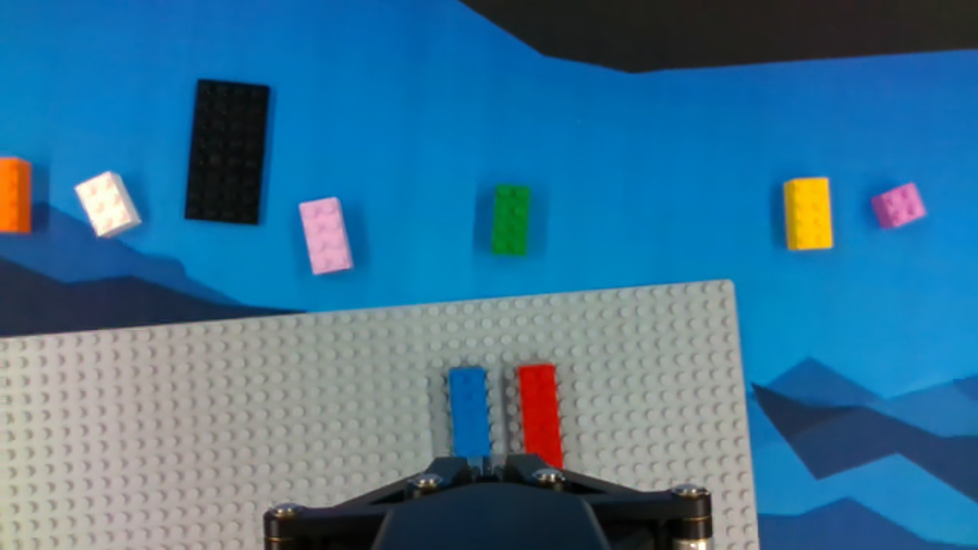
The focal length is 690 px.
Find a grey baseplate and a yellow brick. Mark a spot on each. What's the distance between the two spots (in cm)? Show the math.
Grey baseplate: at (181, 425), depth ≈ 30.8 cm
Yellow brick: at (806, 191), depth ≈ 31.4 cm
Difference in the image plane ≈ 30.0 cm
Depth difference = 31.4 - 30.8 = 0.6 cm
Straight-line distance = √(difference in the image plane² + depth difference²) = √(30.0² + 0.6²) = 30.0 cm
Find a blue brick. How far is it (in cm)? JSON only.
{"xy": [466, 379], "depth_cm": 30.3}
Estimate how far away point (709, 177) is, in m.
0.322
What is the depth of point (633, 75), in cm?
32.2
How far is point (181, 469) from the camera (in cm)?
30.8
